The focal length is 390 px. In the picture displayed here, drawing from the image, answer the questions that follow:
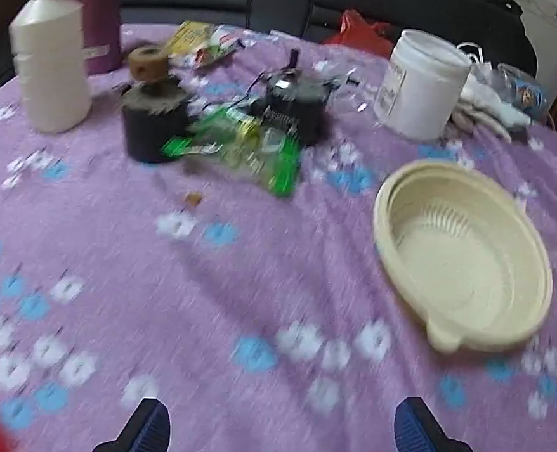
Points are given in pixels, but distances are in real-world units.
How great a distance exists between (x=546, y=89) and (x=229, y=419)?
1884mm

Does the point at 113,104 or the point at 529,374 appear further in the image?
the point at 113,104

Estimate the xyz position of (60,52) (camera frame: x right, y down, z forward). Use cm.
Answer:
(-19.4, -16.8, 29.3)

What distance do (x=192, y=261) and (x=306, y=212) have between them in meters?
0.10

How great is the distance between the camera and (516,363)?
9.30 inches

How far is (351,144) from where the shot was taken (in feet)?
1.15

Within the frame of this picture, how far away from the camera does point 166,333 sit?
0.709 feet

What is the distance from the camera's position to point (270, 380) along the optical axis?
0.20 meters

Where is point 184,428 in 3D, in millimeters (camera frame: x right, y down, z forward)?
(-50, 104, 179)

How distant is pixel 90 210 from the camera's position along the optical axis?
0.27 metres

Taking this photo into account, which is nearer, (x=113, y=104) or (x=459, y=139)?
(x=113, y=104)

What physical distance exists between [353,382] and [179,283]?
0.12 metres

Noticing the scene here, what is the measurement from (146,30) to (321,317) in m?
0.52

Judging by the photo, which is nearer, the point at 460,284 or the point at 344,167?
the point at 460,284

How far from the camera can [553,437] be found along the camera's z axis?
0.650 ft

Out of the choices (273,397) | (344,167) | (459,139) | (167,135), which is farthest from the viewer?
(459,139)

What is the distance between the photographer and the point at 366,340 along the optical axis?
0.760ft

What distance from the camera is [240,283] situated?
247 millimetres

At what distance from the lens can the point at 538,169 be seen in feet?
1.40

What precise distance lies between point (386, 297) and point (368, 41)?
901mm

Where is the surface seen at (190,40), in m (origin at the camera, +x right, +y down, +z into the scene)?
(-0.105, -0.230, 0.432)

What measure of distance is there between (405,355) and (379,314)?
32 millimetres

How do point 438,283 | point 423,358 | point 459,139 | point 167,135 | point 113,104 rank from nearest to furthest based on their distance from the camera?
point 423,358, point 438,283, point 167,135, point 113,104, point 459,139
